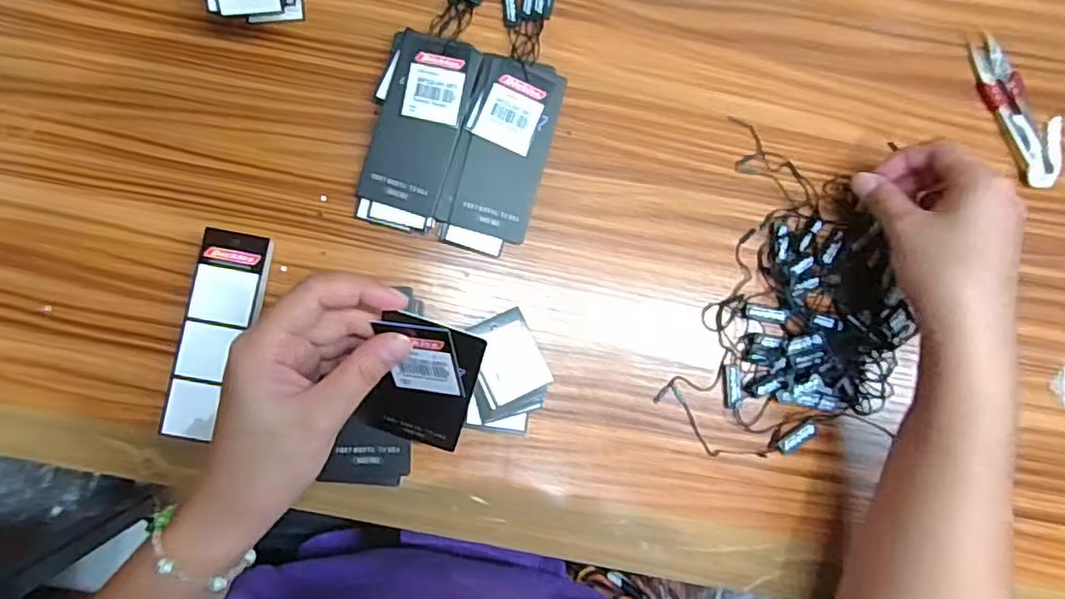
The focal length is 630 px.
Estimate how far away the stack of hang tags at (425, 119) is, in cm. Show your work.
Opposite edges: (439, 37), (387, 225)
True span ≈ 12.2 cm
Span in the image = sqrt((439 - 387)^2 + (225 - 37)^2) = 195 px
Distance from the camera = focal length * true span / span in the image = 630 * 12.2 / 195 = 39.4 cm
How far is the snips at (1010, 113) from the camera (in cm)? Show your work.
Opposite edges: (981, 36), (1055, 183)
True span ≈ 11.1 cm
Span in the image = sqrt((1055 - 981)^2 + (183 - 36)^2) = 165 px
Distance from the camera = focal length * true span / span in the image = 630 * 11.1 / 165 = 42.4 cm
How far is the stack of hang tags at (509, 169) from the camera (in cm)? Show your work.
Opposite edges: (529, 64), (475, 251)
True span ≈ 12.3 cm
Span in the image = sqrt((529 - 475)^2 + (251 - 64)^2) = 195 px
Distance from the camera = focal length * true span / span in the image = 630 * 12.3 / 195 = 39.7 cm
